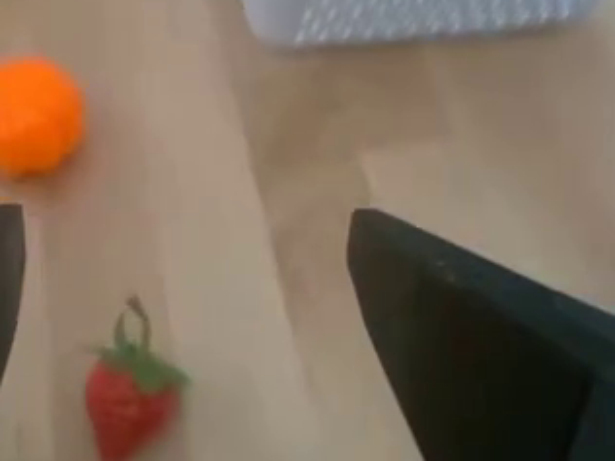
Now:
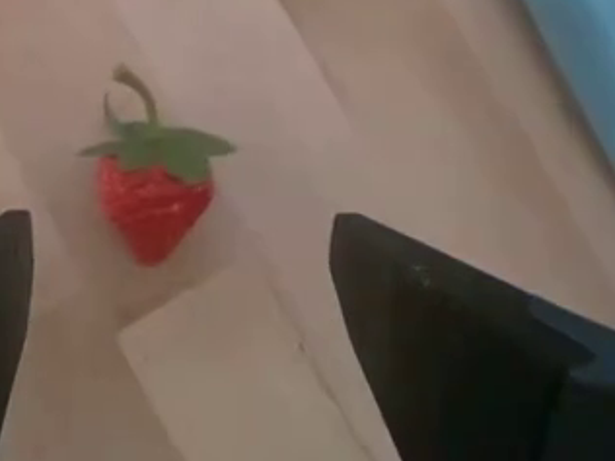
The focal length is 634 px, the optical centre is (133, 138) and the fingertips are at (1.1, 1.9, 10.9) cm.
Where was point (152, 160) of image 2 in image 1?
[126, 367]
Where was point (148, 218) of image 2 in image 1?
[111, 417]
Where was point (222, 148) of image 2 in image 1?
[180, 378]
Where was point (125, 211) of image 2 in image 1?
[99, 407]
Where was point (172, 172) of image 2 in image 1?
[135, 381]
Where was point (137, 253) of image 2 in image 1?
[101, 451]
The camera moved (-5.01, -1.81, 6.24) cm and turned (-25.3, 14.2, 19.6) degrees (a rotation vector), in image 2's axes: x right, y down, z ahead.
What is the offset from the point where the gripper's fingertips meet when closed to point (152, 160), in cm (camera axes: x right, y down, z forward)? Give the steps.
Match in image 1: (126, 367)
Lens distortion: small
Corrected for the turn = (126, 367) rotated by (25.3, -14.2, -19.6) degrees = (-1, 100)
Shift in x = -1 - 152 = -153 px
Pixels from centre = -1 - 133 = -134 px
Depth = (focal length · move right - pixels from centre · move ahead) / shift = (634 · (-5.01) - (-134) · 6.24) / (-153) = (-3176.34 - (-836.16)) / (-153) = -2340.18 / (-153) = 15.3 cm
Right of the camera = (x - centre x) · depth / focal length = (152 - 133) · 15.3 / 634 = 0.5 cm
Down from the camera = (y - centre y) · depth / focal length = (160 - 138) · 15.3 / 634 = 0.5 cm
From the fingertips = (right, down, depth) - fingertips = (0.5, 0.5, 15.3) - (1.1, 1.9, 10.9) = (-0.6, -1.4, 4.4) cm
Between the fingers? no
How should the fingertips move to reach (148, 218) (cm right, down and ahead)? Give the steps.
Match in image 1: (111, 417)
Lens distortion: small
Corrected for the turn = (111, 417) rotated by (25.3, -14.2, -19.6) degrees = (3, 146)
Shift in x = 3 - 148 = -145 px
Pixels from centre = 3 - 133 = -130 px
Depth = (focal length · move right - pixels from centre · move ahead) / shift = (634 · (-5.01) - (-130) · 6.24) / (-145) = (-3176.34 - (-811.2)) / (-145) = -2365.14 / (-145) = 16.3 cm
Right of the camera = (x - centre x) · depth / focal length = (148 - 133) · 16.3 / 634 = 0.4 cm
Down from the camera = (y - centre y) · depth / focal length = (218 - 138) · 16.3 / 634 = 2.1 cm
From the fingertips = (right, down, depth) - fingertips = (0.4, 2.1, 16.3) - (1.1, 1.9, 10.9) = (-0.7, 0.2, 5.4) cm
Between the fingers? no
